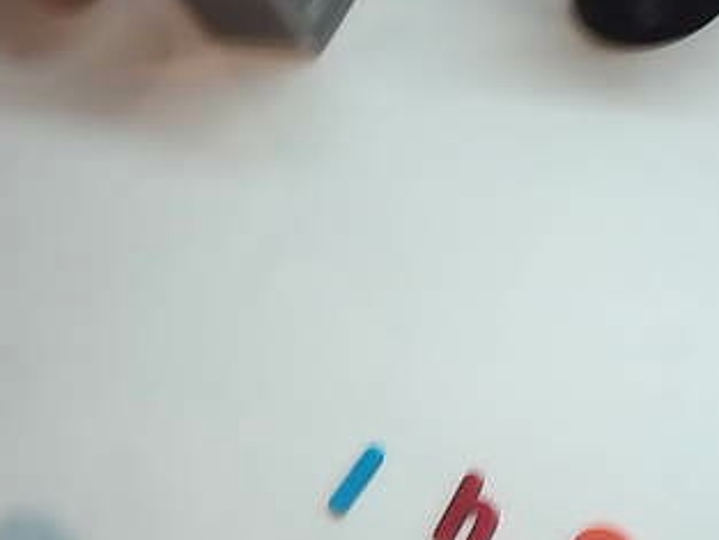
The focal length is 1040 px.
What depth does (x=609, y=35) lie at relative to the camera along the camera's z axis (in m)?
0.507

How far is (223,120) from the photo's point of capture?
0.603 metres

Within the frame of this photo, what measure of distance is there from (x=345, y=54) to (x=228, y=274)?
0.148m

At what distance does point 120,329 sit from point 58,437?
0.201 ft

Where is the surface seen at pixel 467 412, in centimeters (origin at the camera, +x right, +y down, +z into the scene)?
(4.4, 5.8, 42.3)

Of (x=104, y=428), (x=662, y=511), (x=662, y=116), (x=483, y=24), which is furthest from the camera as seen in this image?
(x=483, y=24)

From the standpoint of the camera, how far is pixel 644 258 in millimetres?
430

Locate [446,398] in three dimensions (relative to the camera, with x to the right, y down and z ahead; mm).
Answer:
(36, 54, 431)

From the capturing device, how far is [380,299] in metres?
0.478

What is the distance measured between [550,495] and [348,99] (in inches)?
10.43

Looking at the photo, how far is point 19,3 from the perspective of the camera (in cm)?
77.2

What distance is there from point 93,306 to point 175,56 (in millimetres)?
180

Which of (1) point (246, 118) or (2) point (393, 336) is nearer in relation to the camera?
(2) point (393, 336)

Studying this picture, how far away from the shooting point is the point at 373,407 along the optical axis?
44.5 centimetres

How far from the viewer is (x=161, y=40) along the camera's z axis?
0.674 metres

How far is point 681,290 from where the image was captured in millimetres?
413

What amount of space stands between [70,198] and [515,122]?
10.47 inches

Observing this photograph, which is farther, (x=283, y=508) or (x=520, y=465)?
(x=283, y=508)

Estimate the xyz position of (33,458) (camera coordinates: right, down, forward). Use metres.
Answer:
(-0.154, 0.090, 0.514)

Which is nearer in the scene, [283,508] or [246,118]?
[283,508]

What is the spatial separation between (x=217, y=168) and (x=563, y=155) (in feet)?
0.647

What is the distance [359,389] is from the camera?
0.454 m

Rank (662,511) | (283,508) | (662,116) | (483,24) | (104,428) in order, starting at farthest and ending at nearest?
1. (483,24)
2. (104,428)
3. (662,116)
4. (283,508)
5. (662,511)
